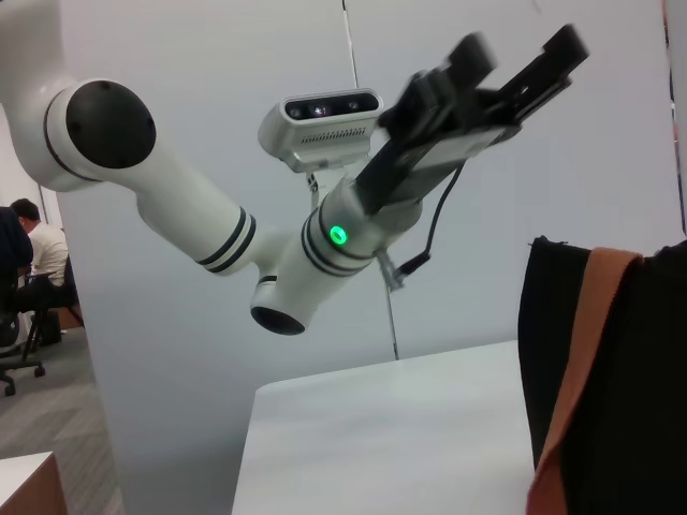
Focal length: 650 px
How far from the camera would you say the surface at [78, 70] is (millimeters)?
803 mm.

Which is nearer in depth, the surface at [653, 475] or the surface at [188, 153]?
The surface at [653, 475].

Which one is closer to the lens, the surface at [85, 420] or the surface at [12, 178], in this image?
The surface at [85, 420].

Compute the depth of the surface at [645, 137] in camera coordinates. (in millimeters)
873 mm.

Distance from the surface at [12, 178] to the surface at [188, 153] (millimeters)?
4527 mm.

what is distance of the surface at [68, 388] to the camera
(in millimeters)
3283 mm.

